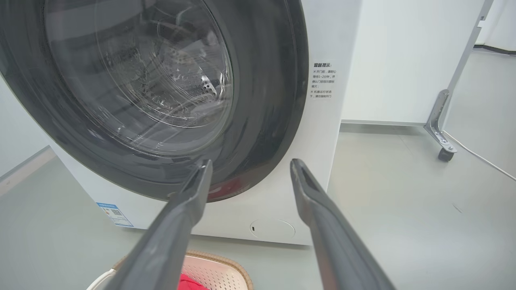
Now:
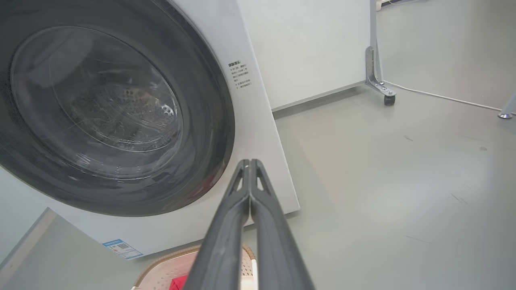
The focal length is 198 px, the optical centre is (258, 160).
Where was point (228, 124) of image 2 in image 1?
[283, 134]
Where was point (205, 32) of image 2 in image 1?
[304, 13]
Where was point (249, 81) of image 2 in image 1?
[329, 93]
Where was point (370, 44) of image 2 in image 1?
[447, 87]
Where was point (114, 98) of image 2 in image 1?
[160, 55]
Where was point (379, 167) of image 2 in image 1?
[415, 229]
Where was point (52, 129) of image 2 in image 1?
[79, 67]
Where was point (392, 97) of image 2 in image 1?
[451, 154]
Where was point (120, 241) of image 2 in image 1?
[115, 207]
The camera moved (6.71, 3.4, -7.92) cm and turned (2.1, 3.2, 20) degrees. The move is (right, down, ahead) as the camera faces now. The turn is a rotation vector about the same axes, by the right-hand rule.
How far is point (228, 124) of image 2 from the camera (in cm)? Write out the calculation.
In image 1: (283, 134)
Lens distortion: small
Corrected for the turn = (283, 134) rotated by (-2.1, -3.2, -20) degrees = (263, 136)
Parallax in x = 263 − 228 = 35 px
Pixels from centre = 263 − 258 = 5 px
Depth = (focal length × move right − pixels from centre × move ahead) / parallax = (198 × 6.71 − 5 × (-7.92)) / 35 = (1328.58 − (-39.6)) / 35 = 1368.18 / 35 = 39.1 cm
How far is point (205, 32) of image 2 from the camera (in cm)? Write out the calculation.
In image 1: (304, 13)
Lens distortion: small
Corrected for the turn = (304, 13) rotated by (-2.1, -3.2, -20) degrees = (242, 20)
Parallax in x = 242 − 205 = 37 px
Pixels from centre = 242 − 258 = -16 px
Depth = (focal length × move right − pixels from centre × move ahead) / parallax = (198 × 6.71 − (-16) × (-7.92)) / 37 = (1328.58 − 126.72) / 37 = 1201.86 / 37 = 32.5 cm
